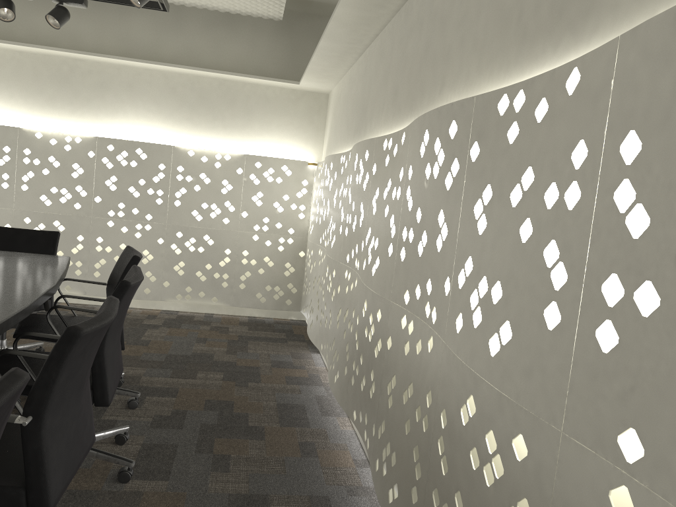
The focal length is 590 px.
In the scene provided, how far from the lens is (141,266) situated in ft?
16.0

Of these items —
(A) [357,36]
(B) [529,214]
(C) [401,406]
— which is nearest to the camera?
(B) [529,214]

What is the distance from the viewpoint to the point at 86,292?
485cm

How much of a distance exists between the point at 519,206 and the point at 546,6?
48 centimetres

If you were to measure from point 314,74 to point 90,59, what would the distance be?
1862 millimetres

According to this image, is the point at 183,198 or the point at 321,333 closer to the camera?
the point at 321,333

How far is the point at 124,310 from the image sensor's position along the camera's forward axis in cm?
212

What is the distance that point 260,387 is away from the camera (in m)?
3.34

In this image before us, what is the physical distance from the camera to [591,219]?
955 millimetres

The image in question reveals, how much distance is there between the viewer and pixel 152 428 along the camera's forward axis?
8.62ft

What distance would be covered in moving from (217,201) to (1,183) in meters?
1.69

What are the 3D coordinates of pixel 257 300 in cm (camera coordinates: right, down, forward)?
(-69, 40, 505)

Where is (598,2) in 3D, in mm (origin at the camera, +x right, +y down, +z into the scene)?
(498, -480, 1119)

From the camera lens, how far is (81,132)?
15.9 feet

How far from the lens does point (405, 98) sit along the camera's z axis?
2.50m

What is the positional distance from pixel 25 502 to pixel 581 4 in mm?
1624

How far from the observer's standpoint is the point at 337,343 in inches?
124

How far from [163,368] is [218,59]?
2740 millimetres

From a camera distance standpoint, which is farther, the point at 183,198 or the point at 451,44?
the point at 183,198

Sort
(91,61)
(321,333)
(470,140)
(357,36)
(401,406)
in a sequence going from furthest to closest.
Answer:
(91,61)
(321,333)
(357,36)
(401,406)
(470,140)

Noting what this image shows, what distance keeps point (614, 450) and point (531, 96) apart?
73 cm

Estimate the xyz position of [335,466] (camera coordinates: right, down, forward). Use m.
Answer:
(-0.01, 0.89, 2.45)

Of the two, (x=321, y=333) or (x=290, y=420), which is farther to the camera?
(x=321, y=333)
